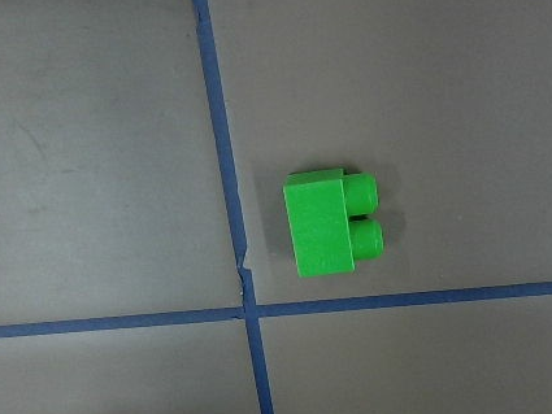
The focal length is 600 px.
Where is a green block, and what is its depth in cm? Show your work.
Location: (329, 201)
Edges: (327, 171), (340, 271)
Size in pixels = sqrt((340 - 327)^2 + (271 - 171)^2) = 101 px
Physical size: about 6.5 cm
Depth = focal length * physical size / size in pixels = 600 * 6.5 / 101 = 38.6 cm
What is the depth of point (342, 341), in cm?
45.0
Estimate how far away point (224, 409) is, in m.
0.476
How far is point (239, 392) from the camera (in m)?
0.470
